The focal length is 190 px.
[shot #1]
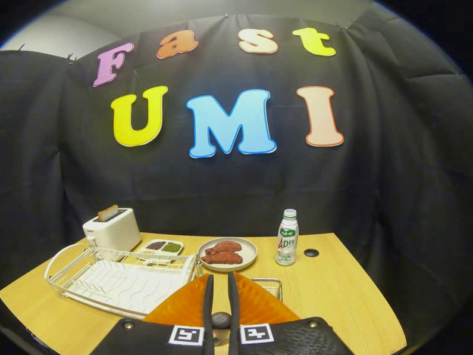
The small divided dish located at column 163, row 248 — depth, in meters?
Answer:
about 0.610 m
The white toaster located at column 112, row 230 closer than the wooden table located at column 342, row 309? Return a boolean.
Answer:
false
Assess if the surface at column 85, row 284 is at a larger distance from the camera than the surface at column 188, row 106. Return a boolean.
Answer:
false
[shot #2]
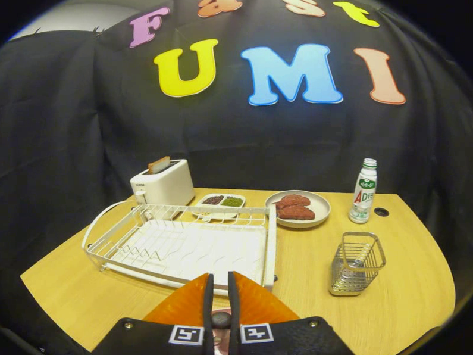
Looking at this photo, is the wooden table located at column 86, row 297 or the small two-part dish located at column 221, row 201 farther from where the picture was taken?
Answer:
the small two-part dish
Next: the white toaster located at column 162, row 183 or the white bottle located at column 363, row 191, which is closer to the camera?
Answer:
the white bottle
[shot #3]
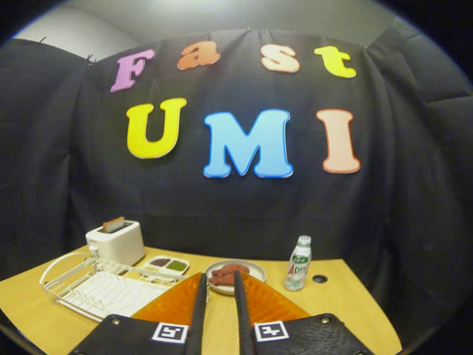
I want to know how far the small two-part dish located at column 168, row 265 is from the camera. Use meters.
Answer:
about 0.563 m
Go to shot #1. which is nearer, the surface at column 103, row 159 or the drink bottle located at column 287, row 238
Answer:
the drink bottle located at column 287, row 238
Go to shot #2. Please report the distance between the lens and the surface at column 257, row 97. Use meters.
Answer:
about 0.638 m
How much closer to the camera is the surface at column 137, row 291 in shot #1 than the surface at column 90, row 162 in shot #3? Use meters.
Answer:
0.415 m
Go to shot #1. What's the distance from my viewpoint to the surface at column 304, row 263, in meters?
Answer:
about 0.501 m
